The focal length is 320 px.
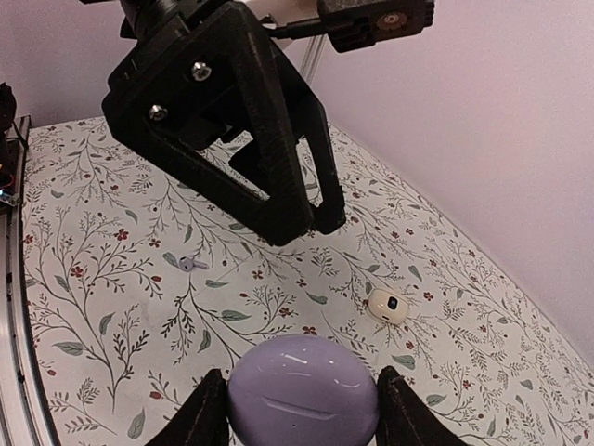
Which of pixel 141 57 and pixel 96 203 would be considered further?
pixel 96 203

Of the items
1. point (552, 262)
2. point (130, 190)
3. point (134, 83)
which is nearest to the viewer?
point (134, 83)

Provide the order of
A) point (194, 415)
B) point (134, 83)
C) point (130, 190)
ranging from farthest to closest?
point (130, 190) > point (134, 83) > point (194, 415)

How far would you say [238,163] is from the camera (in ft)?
0.62

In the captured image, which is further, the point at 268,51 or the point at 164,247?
the point at 164,247

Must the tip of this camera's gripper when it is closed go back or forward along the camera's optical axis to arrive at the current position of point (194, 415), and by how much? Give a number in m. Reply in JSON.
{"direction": "back", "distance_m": 0.026}

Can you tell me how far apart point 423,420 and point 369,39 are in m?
0.16

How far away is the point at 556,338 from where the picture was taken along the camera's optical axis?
427 mm

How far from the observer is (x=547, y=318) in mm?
483

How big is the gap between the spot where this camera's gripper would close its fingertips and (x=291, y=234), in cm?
4.9

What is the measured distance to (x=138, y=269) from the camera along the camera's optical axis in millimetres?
325

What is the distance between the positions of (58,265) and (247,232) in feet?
0.81

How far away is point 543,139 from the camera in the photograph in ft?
1.46

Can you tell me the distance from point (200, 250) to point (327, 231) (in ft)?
0.80

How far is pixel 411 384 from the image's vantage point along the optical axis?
311 mm

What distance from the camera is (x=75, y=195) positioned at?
0.37 metres

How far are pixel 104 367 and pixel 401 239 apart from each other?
18.16 inches

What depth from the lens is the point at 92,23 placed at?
444mm

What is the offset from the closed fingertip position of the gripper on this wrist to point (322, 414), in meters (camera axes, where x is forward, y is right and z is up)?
(-0.016, 0.006, -0.002)

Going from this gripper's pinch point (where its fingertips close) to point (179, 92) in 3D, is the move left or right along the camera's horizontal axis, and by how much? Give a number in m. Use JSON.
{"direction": "left", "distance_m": 0.042}

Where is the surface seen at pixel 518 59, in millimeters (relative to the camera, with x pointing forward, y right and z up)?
(437, 411, 302)

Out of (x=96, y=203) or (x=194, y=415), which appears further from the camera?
(x=96, y=203)

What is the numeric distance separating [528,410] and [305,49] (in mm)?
956

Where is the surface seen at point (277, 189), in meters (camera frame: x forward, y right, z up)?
(0.098, -0.006, 0.010)

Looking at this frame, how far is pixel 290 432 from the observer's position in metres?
0.08

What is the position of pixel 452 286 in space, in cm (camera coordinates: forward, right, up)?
(45.7, 24.7, -10.4)

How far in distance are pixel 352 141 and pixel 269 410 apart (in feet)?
2.42
